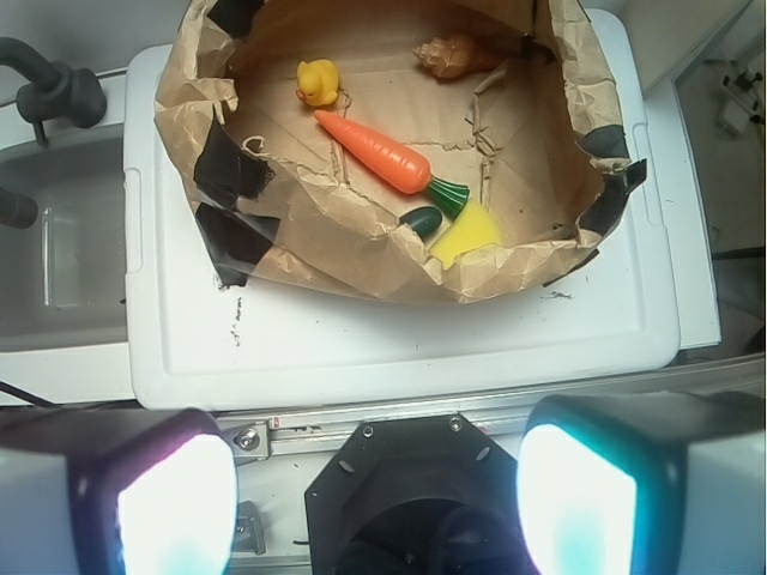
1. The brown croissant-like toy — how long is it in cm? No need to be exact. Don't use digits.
Five centimetres
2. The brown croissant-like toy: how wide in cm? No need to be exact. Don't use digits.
Three centimetres
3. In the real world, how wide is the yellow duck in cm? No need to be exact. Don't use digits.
Three centimetres
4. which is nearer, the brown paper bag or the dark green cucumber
The brown paper bag
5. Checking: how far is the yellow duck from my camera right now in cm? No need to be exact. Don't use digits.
Twenty-eight centimetres
